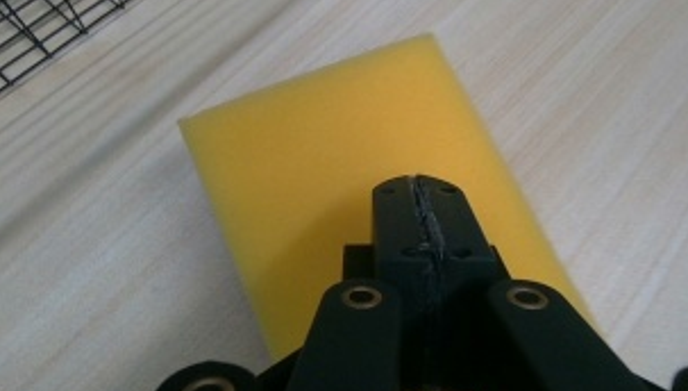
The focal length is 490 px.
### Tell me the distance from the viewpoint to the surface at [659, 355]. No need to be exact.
About 14cm

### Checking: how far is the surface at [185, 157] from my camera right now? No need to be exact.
About 15cm

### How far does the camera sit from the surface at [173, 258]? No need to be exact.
About 14cm

